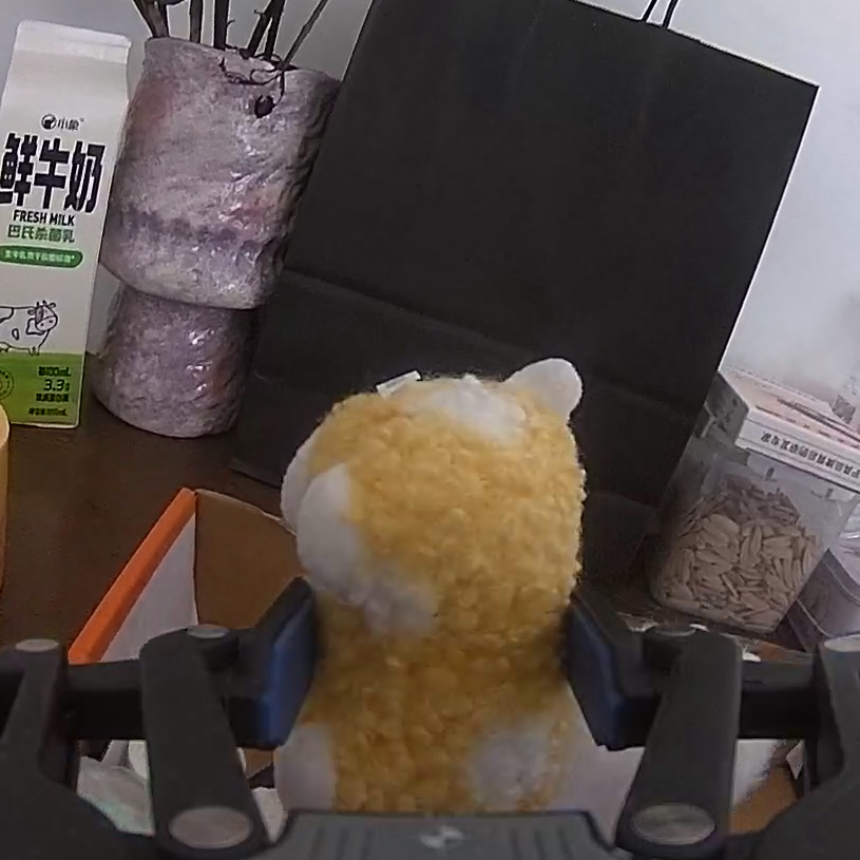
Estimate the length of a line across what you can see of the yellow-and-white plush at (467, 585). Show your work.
True size ≈ 4.3 cm
Opposite edges: (313, 587), (572, 585)
Size in the image = sqrt((572 - 313)^2 + (587 - 585)^2) = 259 px
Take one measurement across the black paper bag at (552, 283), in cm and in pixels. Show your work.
True size ≈ 25.1 cm
Opposite edges: (303, 198), (725, 342)
Size in the image = sqrt((725 - 303)^2 + (342 - 198)^2) = 446 px
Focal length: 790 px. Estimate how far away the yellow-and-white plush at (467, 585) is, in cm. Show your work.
Distance from the camera = focal length * true size / size in the image = 790 * 4.3 / 259 = 13.1 cm
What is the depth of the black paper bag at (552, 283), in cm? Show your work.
Distance from the camera = focal length * true size / size in the image = 790 * 25.1 / 446 = 44.5 cm
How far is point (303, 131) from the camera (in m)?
0.434
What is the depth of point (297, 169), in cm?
44.5
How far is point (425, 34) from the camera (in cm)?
40.2
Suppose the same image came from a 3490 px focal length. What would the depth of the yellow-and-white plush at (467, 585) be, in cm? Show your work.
Distance from the camera = focal length * true size / size in the image = 3490 * 4.3 / 259 = 57.9 cm
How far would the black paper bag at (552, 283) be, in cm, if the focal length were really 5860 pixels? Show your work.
Distance from the camera = focal length * true size / size in the image = 5860 * 25.1 / 446 = 329.8 cm
